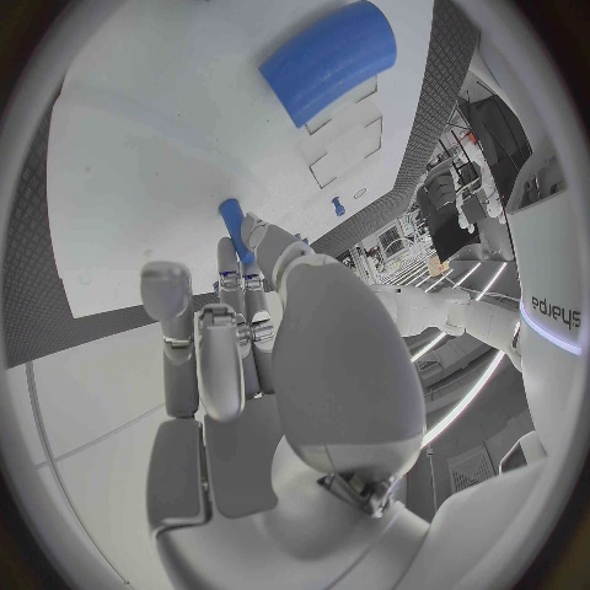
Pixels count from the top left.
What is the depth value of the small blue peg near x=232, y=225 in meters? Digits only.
0.113
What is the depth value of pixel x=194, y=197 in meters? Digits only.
0.095
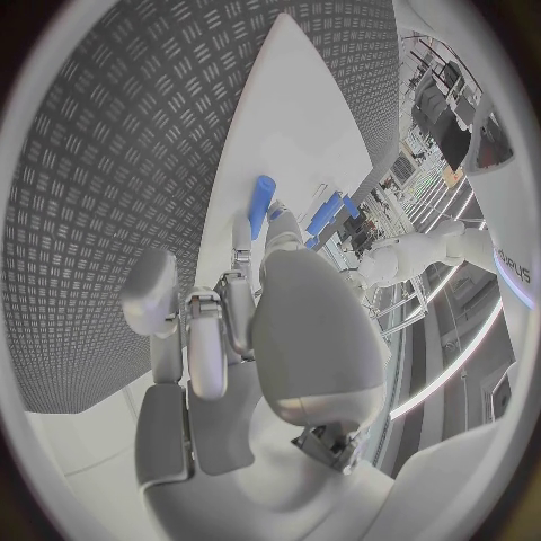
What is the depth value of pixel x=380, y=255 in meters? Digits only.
0.353
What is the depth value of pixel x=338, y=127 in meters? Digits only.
0.109
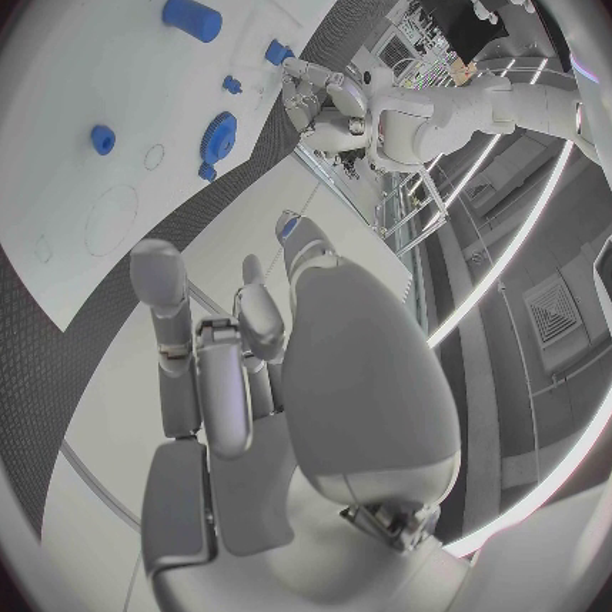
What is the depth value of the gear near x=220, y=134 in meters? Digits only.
0.188
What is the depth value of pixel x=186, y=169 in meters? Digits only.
0.190
